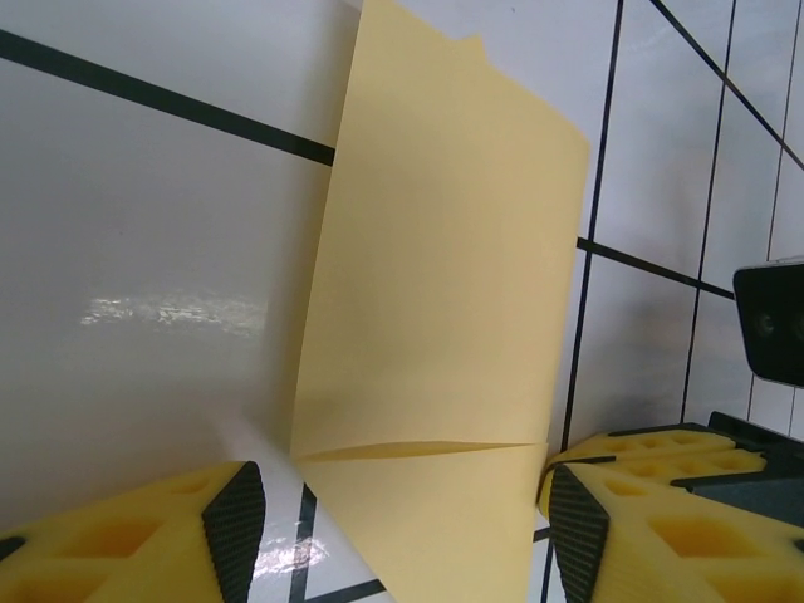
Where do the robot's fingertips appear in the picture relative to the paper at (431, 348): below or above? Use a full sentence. The robot's fingertips appear below the paper at (431, 348) in the picture.
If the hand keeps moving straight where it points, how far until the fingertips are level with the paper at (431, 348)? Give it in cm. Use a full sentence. The forward offset of the paper at (431, 348) from the gripper's fingertips along the gripper's axis is 3.7cm.
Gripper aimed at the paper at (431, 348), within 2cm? yep
